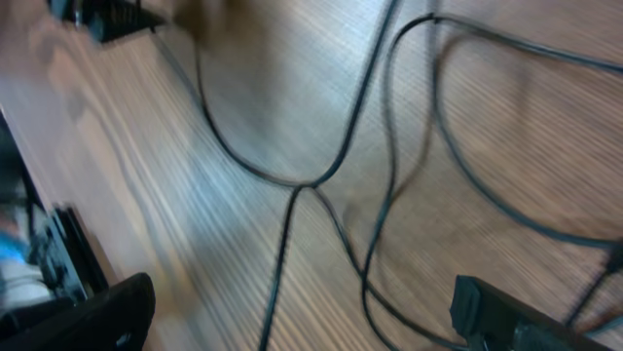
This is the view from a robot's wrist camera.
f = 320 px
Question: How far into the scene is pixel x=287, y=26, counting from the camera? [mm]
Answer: 247

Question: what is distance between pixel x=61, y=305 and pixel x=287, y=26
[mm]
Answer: 374

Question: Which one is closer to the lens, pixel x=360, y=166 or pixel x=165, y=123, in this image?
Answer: pixel x=360, y=166

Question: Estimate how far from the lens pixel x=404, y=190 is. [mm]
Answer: 200

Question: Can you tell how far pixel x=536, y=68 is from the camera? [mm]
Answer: 167

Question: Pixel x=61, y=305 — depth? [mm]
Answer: 341

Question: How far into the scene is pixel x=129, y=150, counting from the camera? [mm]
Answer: 348

